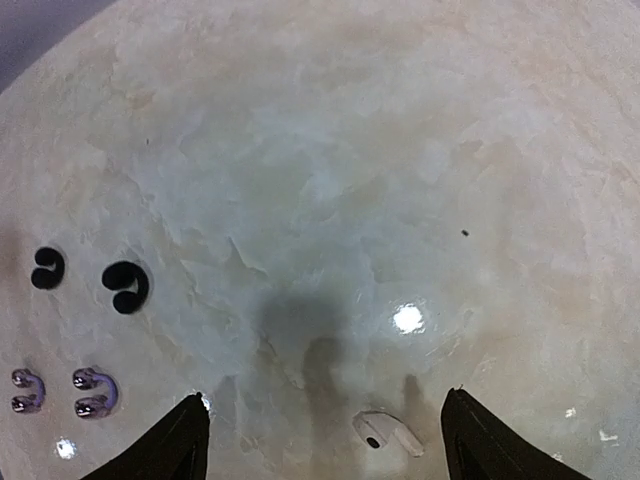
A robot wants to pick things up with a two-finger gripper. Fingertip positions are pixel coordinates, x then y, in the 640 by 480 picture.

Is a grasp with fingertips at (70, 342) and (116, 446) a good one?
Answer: Yes

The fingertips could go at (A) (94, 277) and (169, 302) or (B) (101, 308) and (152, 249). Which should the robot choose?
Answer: B

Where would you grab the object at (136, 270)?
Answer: [[128, 341], [130, 239]]

